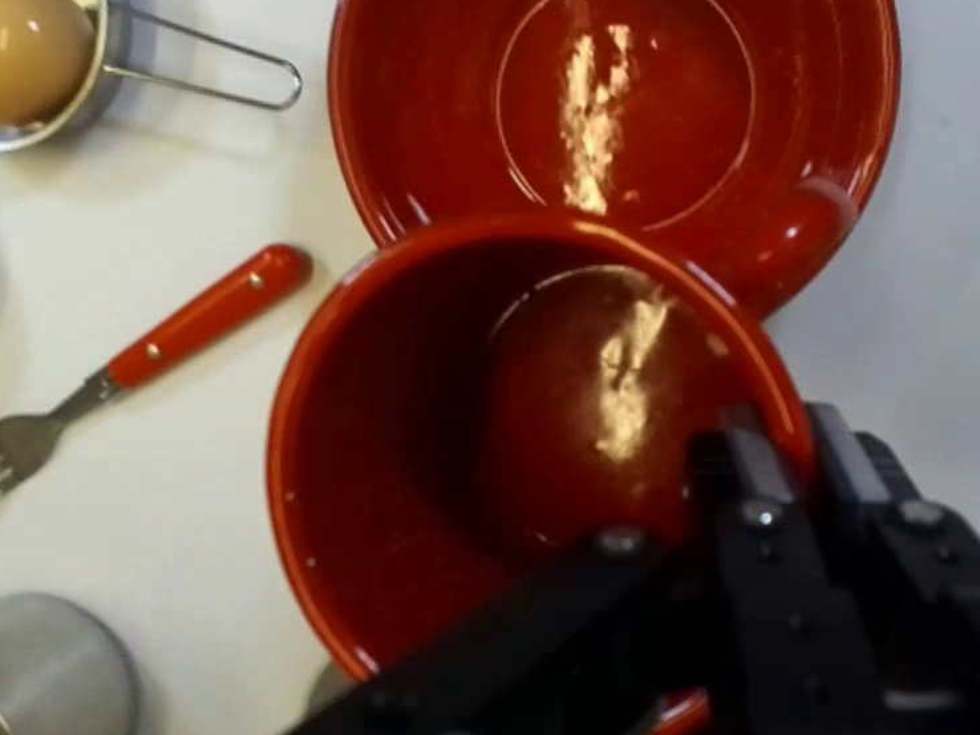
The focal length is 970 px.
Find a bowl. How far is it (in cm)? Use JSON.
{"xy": [612, 61], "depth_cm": 31.9}
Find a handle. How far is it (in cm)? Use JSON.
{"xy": [275, 270], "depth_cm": 34.5}
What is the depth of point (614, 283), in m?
0.223
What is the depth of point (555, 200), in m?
0.330
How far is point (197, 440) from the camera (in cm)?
37.8
